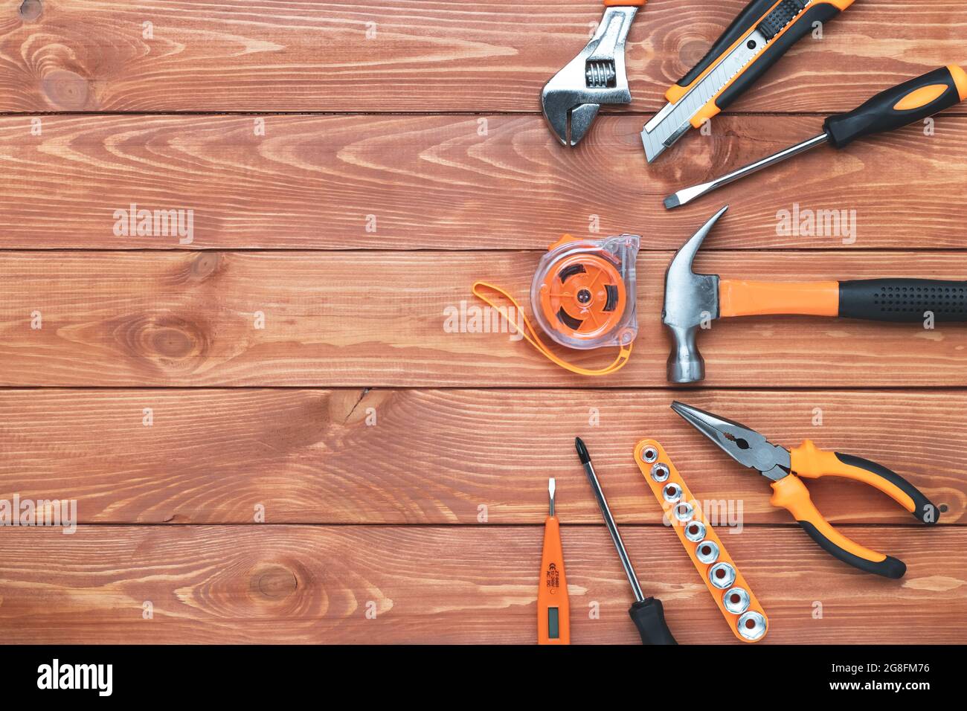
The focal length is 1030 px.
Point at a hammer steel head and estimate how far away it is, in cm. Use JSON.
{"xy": [689, 306], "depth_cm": 66.9}
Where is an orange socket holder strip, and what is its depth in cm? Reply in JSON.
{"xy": [700, 542], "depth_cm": 68.3}
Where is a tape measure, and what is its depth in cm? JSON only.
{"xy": [581, 298], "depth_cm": 67.7}
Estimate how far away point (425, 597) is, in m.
0.69
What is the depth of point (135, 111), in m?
0.70
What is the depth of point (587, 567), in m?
0.69
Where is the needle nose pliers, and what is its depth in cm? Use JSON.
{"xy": [812, 468], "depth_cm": 66.3}
